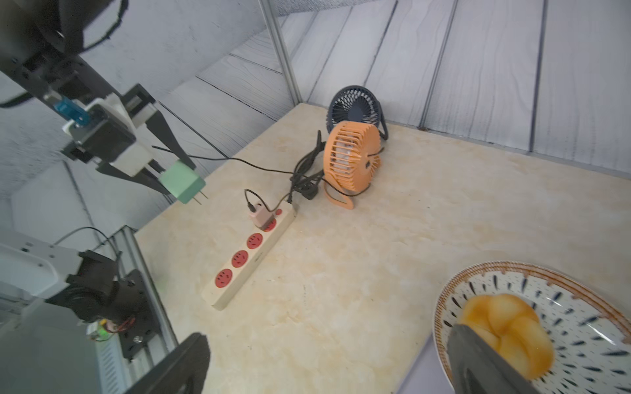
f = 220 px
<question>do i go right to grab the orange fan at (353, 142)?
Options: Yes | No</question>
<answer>Yes</answer>
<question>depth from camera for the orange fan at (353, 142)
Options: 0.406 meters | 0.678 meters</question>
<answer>0.406 meters</answer>
